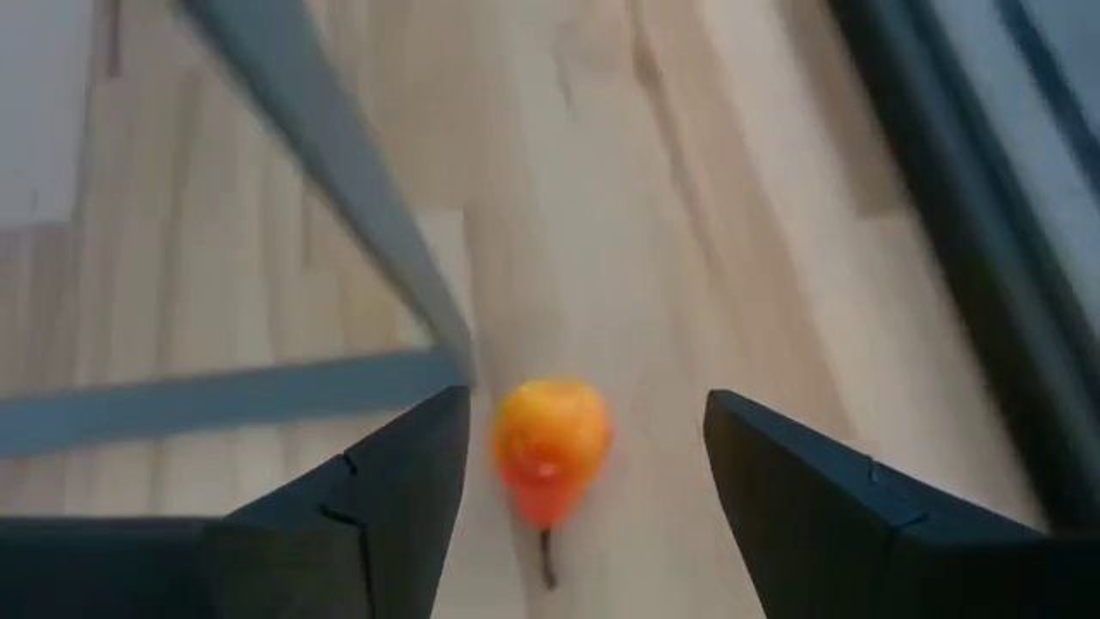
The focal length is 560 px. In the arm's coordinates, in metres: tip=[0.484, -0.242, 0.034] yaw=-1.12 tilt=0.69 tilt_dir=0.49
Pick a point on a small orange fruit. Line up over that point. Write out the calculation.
Small orange fruit: at (550, 449)
Spot straight below the gripper: (594, 419)
Error right in the image ~ -0.010 m
Error up in the image ~ -0.006 m
Image right, in the arm's axes = (cos(yaw), sin(yaw)) = (cos(-1.12), sin(-1.12)) = (0.436, -0.900)
Image up, in the arm's axes = (-sin(yaw), cos(yaw)) = (0.900, 0.436)
Move = error right * image right + error up * image up = -0.010 * (0.436, -0.900) + (-0.006) * (0.900, 0.436) = (-0.010, 0.006) m
Target = tip + move = (0.484, -0.242) + (-0.010, 0.006) = (0.474, -0.236) m
Distance to move = sqrt((-0.010)**2 + 0.006**2) = 0.012 m
Lined up before moving (within 0.02 m)? 0.012 < 0.02, so yes
